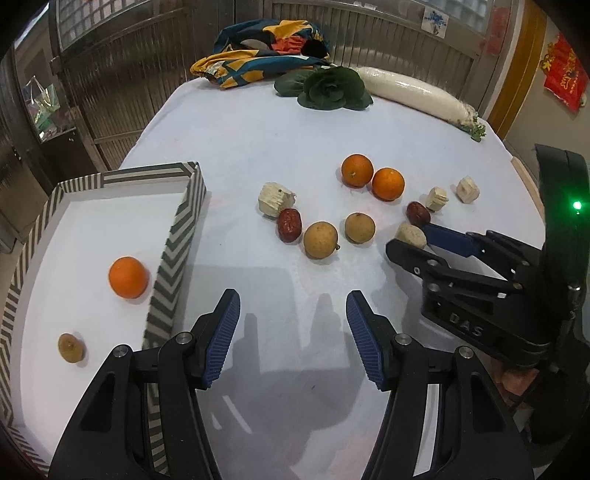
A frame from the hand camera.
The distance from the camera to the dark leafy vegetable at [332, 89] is 32.8 cm.
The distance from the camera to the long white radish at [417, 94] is 34.3 cm.
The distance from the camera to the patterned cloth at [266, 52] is 34.6 cm.
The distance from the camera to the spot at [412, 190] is 22.9 cm.
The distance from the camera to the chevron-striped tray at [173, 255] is 14.0 cm.
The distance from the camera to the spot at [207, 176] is 22.1 cm.
